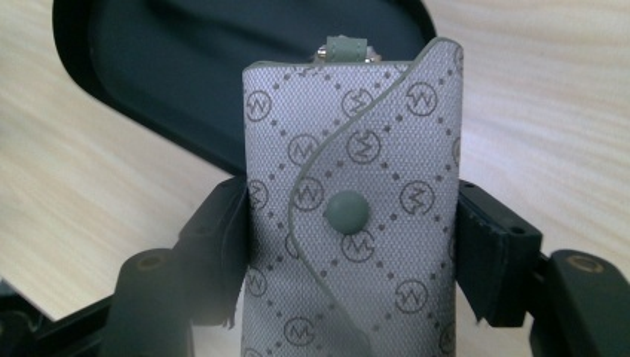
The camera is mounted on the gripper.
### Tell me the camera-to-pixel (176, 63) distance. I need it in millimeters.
252 mm

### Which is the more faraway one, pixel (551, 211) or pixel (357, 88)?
pixel (551, 211)

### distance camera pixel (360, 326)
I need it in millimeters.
81 mm

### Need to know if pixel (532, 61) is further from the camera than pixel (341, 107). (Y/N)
Y

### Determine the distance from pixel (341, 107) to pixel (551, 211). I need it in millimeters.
171 mm

